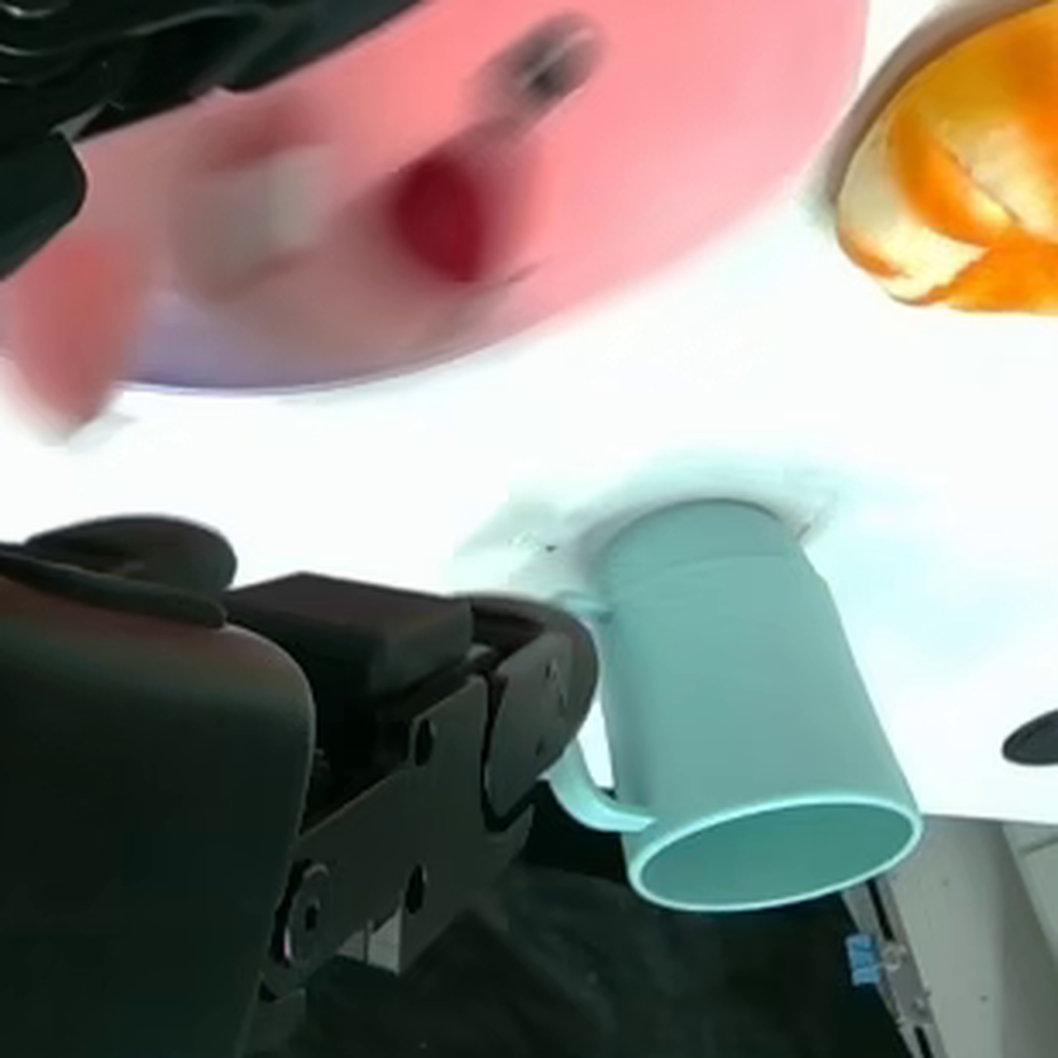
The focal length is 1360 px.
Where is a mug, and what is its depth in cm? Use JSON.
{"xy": [760, 791], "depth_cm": 33.4}
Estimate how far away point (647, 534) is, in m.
0.398
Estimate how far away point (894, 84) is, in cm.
28.5
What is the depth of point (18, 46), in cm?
7.9
